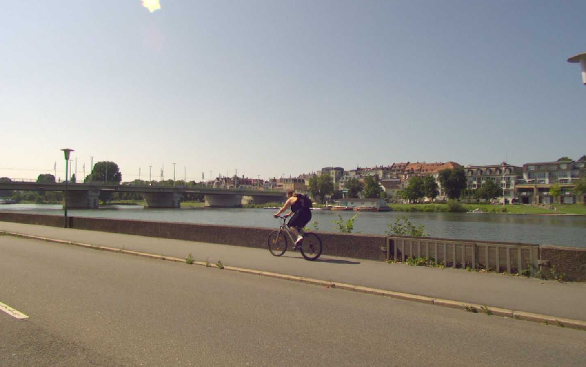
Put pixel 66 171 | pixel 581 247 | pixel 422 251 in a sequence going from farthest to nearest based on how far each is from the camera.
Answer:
pixel 66 171 → pixel 422 251 → pixel 581 247

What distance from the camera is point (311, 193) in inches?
389

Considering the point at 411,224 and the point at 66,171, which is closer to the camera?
the point at 411,224

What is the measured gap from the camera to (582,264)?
7.61 metres

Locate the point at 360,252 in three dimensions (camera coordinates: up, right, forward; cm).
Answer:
(-164, 164, 1015)

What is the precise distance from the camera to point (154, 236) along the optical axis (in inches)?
601

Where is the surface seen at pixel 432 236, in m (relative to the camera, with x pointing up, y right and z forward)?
(-1.16, 3.10, 9.41)

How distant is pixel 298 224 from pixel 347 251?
1443 millimetres

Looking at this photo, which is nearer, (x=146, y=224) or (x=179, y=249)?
(x=179, y=249)

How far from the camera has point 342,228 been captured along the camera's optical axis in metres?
11.4

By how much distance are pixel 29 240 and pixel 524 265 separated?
17.1m

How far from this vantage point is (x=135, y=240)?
1556 centimetres

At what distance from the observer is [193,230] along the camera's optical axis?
1389 cm

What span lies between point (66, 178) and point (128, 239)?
6824mm

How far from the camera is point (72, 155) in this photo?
20.3 m

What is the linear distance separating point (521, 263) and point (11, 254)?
12942 mm

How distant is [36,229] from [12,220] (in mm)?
3792

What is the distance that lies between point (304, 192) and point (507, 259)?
4.40 m

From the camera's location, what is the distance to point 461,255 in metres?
8.99

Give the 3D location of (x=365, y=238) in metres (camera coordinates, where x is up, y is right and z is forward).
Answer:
(-1.30, 1.74, 10.09)

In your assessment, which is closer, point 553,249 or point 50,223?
point 553,249

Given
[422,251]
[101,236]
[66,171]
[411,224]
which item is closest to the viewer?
[422,251]

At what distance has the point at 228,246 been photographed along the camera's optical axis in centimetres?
1291
